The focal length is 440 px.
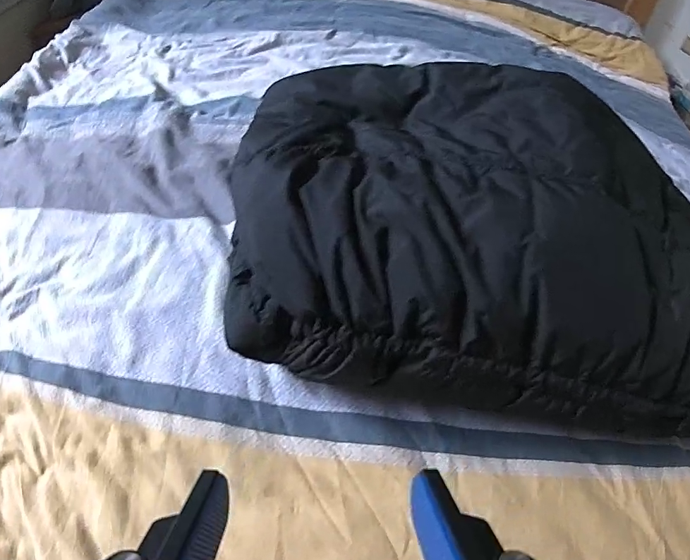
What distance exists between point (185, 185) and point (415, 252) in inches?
11.96

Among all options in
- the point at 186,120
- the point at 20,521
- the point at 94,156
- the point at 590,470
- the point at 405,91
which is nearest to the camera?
the point at 20,521

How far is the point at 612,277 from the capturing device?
0.267 meters

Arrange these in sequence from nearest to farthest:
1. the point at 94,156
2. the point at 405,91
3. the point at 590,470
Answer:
the point at 590,470 → the point at 405,91 → the point at 94,156

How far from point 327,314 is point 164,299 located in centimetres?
17.8

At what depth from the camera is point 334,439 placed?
0.308 m

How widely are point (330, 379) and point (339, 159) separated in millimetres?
172

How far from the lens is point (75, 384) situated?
30.4 centimetres

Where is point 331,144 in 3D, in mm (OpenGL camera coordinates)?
(-11, 120, -366)

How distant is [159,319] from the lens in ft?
1.145

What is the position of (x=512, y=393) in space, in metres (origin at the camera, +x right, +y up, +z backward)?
(0.119, -0.075, -0.280)

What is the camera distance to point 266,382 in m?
0.330

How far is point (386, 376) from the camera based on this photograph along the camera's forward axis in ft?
0.932

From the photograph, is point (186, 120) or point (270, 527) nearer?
point (270, 527)

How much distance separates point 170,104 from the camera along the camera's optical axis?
55.6cm

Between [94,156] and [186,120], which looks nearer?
[94,156]

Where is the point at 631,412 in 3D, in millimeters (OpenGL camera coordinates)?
(232, -93, -279)

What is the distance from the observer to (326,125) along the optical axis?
1.263 feet

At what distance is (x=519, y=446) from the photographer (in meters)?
0.319

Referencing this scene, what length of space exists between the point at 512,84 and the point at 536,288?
0.812ft

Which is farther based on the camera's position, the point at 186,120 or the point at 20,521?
the point at 186,120

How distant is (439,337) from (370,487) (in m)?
0.123

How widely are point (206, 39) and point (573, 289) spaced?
0.798 metres
